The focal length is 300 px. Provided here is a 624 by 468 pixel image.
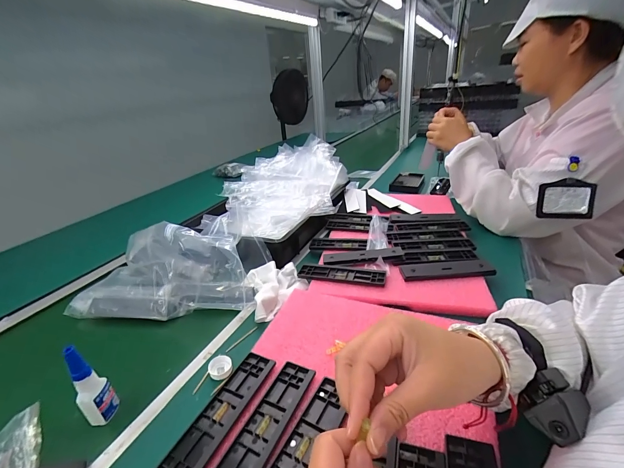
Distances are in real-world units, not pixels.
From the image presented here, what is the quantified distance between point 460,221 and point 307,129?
168.2 cm

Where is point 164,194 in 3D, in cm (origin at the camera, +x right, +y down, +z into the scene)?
(-59.5, -16.2, 121.7)

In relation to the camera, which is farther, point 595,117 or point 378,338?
point 595,117

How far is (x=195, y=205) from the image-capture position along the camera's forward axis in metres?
1.259

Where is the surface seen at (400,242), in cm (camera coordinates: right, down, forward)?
(18.9, 1.9, 64.2)

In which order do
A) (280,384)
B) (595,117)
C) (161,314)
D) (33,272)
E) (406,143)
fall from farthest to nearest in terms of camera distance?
1. (406,143)
2. (33,272)
3. (595,117)
4. (161,314)
5. (280,384)

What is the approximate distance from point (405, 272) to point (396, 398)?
0.346m

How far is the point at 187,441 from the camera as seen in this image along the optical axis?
312mm

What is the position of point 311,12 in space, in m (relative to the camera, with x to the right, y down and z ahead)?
(-0.001, -1.011, 1.376)

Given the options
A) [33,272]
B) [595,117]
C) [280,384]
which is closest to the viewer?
[280,384]

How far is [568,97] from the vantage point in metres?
0.685

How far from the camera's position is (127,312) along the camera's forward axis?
0.542 metres

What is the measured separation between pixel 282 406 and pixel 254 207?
0.451 metres

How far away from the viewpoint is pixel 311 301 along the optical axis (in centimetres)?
50.0

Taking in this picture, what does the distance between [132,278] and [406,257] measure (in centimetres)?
57.8

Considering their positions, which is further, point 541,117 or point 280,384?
point 541,117

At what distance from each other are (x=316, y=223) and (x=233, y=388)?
0.440m

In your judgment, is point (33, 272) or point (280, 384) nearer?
point (280, 384)

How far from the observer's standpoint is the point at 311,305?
48.9 cm

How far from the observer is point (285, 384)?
0.363 meters

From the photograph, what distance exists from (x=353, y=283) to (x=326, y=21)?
4.636 ft

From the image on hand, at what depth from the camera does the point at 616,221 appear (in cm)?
66.5

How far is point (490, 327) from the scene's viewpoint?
27.7 centimetres
